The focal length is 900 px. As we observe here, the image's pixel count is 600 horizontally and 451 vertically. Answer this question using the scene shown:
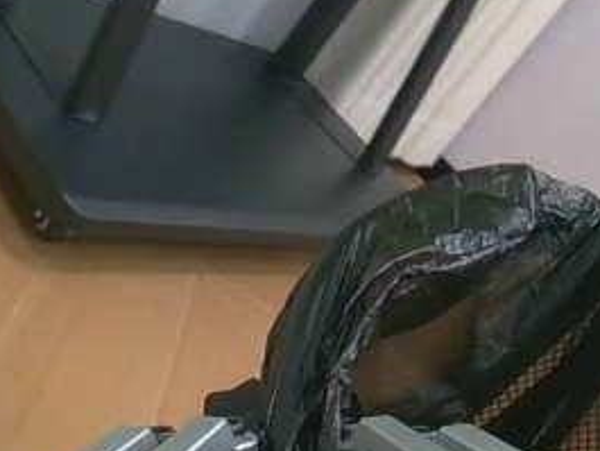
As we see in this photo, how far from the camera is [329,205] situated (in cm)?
108.4

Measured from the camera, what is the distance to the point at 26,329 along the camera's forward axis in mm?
697

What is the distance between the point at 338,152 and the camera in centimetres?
124.0

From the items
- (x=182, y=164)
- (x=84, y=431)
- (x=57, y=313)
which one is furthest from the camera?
(x=182, y=164)

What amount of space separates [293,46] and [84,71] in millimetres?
552

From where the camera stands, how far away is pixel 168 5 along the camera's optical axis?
48.79 inches

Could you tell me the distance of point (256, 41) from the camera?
1.398 m

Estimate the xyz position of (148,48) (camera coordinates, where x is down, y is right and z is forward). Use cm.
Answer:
(-22.0, -18.9, 109.7)

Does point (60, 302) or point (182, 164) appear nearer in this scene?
point (60, 302)

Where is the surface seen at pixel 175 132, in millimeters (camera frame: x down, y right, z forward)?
(-100, -135, 959)

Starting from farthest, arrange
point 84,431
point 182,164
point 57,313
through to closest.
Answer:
point 182,164 > point 57,313 > point 84,431

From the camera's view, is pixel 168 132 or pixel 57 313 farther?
pixel 168 132

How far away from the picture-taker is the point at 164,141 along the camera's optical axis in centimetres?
92.6

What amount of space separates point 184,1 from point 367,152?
337mm

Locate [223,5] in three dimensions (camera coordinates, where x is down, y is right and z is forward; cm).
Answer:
(-32.4, -11.4, 130.6)

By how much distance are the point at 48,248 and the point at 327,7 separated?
2.119 ft

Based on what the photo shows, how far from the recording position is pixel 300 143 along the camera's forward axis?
1179mm

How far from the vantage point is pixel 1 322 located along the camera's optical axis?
686 mm

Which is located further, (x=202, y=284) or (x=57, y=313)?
(x=202, y=284)

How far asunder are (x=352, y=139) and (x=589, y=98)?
1.627 feet

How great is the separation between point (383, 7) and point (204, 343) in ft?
2.313

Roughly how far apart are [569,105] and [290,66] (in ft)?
1.793

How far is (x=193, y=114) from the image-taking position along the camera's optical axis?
1.031 meters
